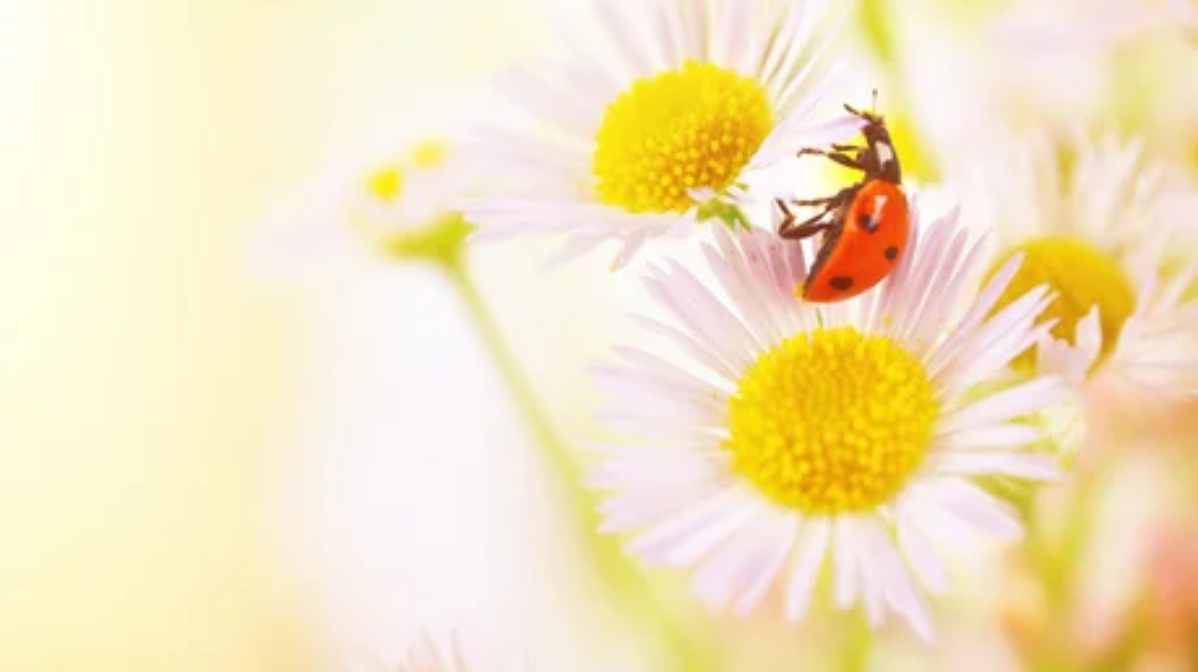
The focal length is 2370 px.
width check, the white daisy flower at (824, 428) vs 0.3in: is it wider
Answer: yep
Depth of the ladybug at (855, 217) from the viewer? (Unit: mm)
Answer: 86mm
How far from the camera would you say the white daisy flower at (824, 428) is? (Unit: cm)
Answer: 9.1cm
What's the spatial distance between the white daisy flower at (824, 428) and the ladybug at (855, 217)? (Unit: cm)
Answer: 1.0cm
